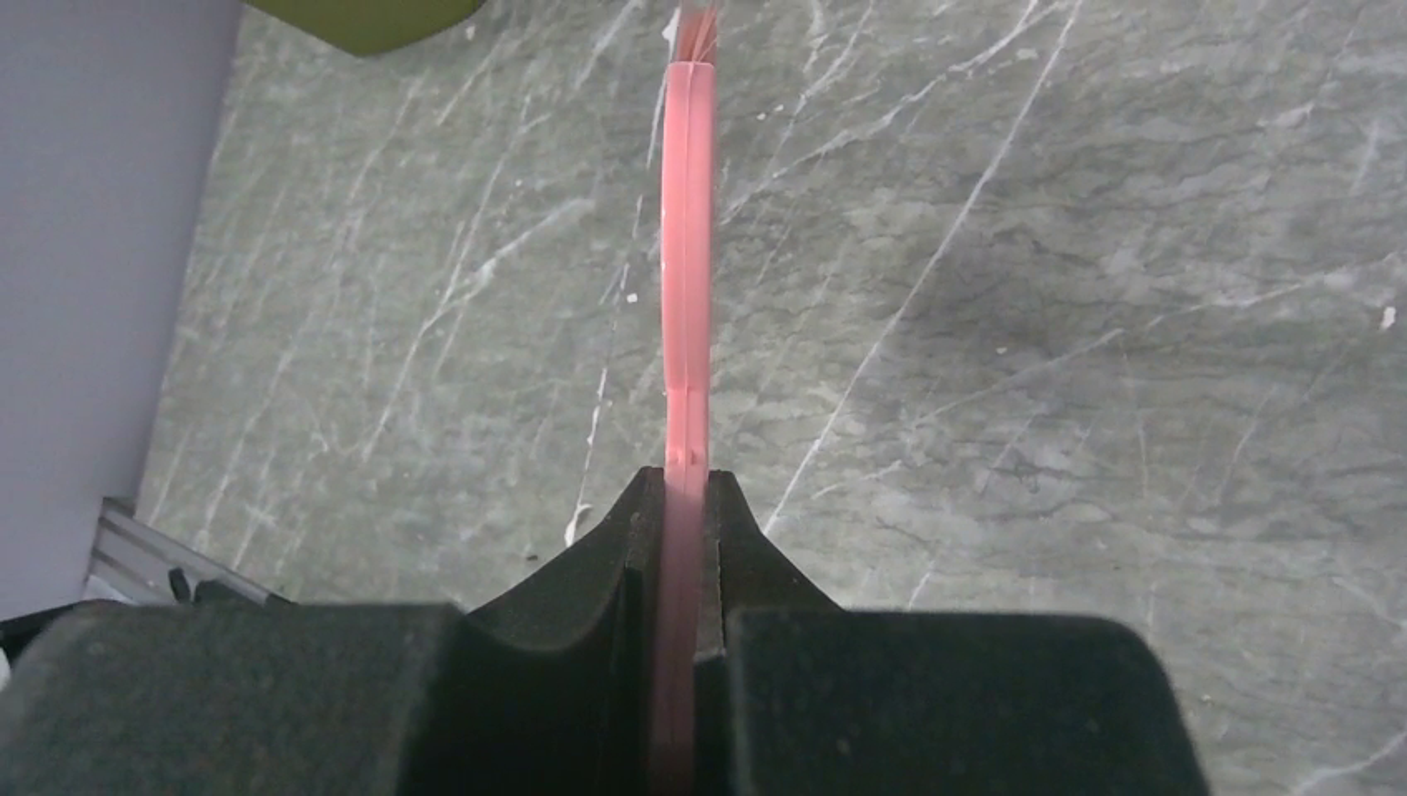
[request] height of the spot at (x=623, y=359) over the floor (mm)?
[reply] It's 0 mm up.
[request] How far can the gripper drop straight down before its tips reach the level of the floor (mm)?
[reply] The drop is 202 mm.
